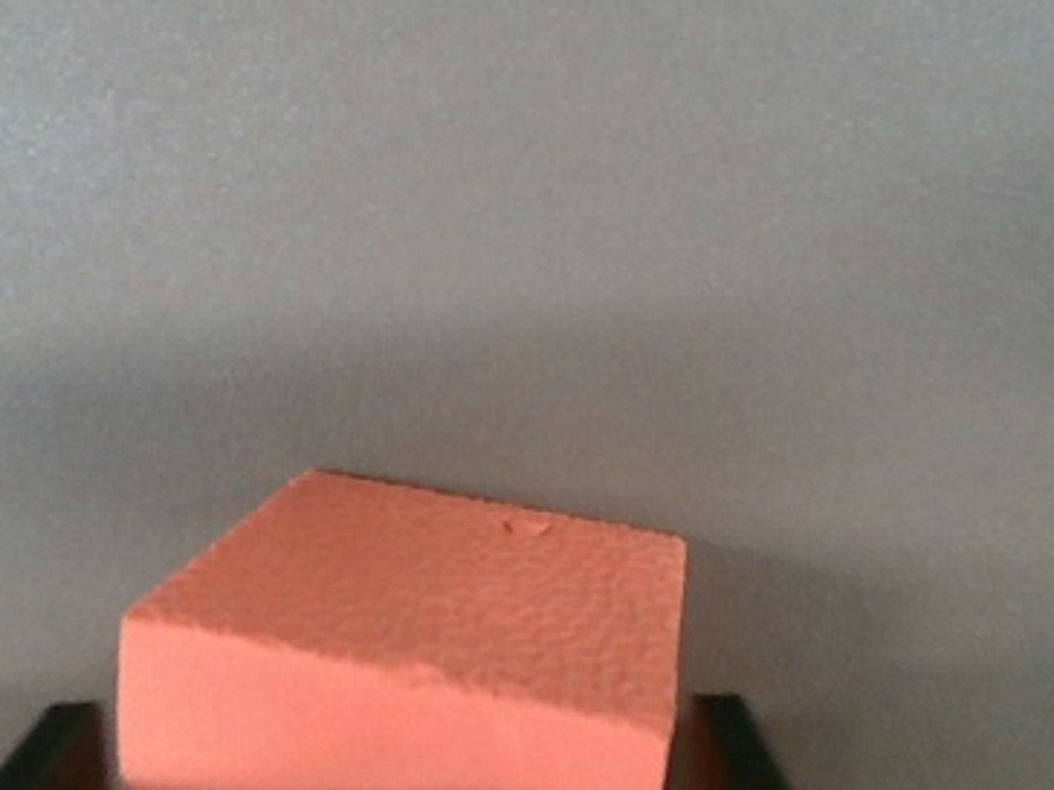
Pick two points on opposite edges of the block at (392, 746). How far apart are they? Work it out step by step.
Physical size: about 5.9 cm
Edges: (120, 737), (664, 755)
Apparent size = sqrt((664 - 120)^2 + (755 - 737)^2) = 544 px
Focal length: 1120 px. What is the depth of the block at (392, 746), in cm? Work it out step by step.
Distance = focal length * physical size / apparent size = 1120 * 5.9 / 544 = 12.1 cm
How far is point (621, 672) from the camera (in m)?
0.121
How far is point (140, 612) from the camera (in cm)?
12.2
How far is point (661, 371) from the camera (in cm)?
16.2
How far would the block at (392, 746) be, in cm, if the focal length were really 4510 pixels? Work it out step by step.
Distance = focal length * physical size / apparent size = 4510 * 5.9 / 544 = 48.9 cm
